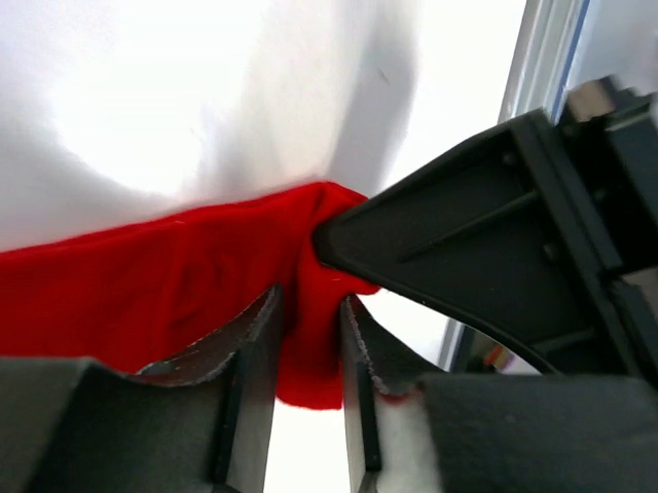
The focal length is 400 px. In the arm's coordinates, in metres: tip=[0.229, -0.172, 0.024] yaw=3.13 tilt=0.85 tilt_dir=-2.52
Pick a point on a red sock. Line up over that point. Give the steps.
Red sock: at (121, 297)
Where the gripper would land: (311, 296)
Error right in the picture ≈ -0.060 m
Error up in the picture ≈ 0.017 m
Picture right, in the arm's axes = (cos(yaw), sin(yaw)) = (cos(3.13), sin(3.13)) = (-1.000, 0.012)
Picture up, in the arm's axes = (-sin(yaw), cos(yaw)) = (-0.012, -1.000)
Move = error right · picture right + error up · picture up = -0.060 · (-1.000, 0.012) + 0.017 · (-0.012, -1.000) = (0.060, -0.018) m
Target = tip + move = (0.229, -0.172) + (0.060, -0.018) = (0.289, -0.190) m
Distance to move = √(0.060² + (-0.018)²) = 0.063 m
Lined up before the move (within 0.02 m)? 0.063 ≥ 0.02, so no
